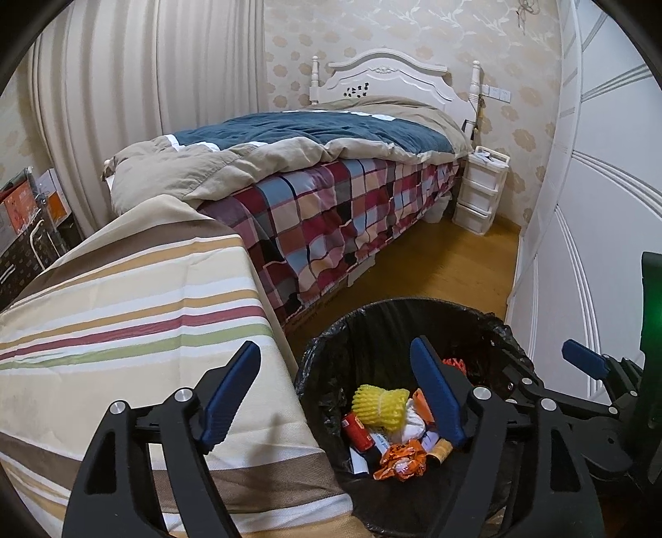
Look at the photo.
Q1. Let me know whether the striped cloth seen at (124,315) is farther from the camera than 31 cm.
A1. no

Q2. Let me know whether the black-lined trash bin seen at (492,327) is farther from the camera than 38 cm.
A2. no

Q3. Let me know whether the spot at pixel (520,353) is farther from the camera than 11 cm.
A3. yes

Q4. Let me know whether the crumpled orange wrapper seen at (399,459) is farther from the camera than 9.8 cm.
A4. yes

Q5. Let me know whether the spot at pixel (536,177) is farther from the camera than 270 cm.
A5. no

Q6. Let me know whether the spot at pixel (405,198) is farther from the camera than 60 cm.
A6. yes

